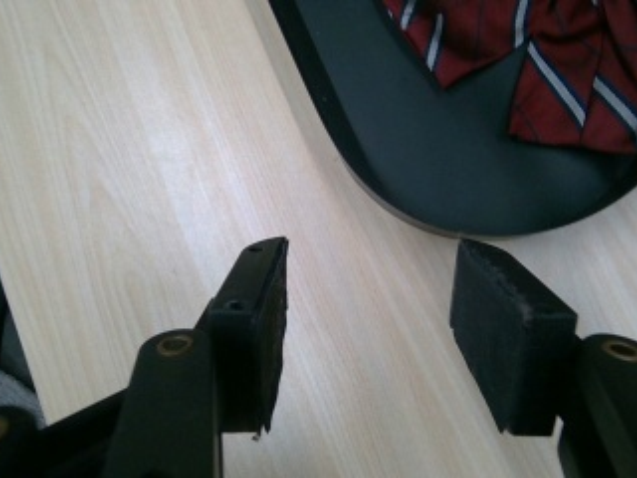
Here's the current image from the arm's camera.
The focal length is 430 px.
How far is pixel column 54, row 50 from where the picture was taken? (Unit: cm)
24.5 cm
Depth comparison between pixel column 98, row 94 and pixel column 500, row 138: which is farther?
pixel column 98, row 94
Depth check: which is nearer the camera, pixel column 550, row 397 or pixel column 628, row 184?
pixel column 550, row 397
Can you tell if pixel column 279, row 208 is more than 38 cm away from the camera?
no
Does the gap between the lens and pixel column 562, row 251 exceed 7.9 cm?
yes
Calculate the distance from pixel column 54, row 50 to pixel column 279, row 208. (Unit: cm)
16.1 cm
I'd like to know the distance between pixel column 550, row 397 and pixel column 500, row 138. (Unit: cm)
15.4 cm
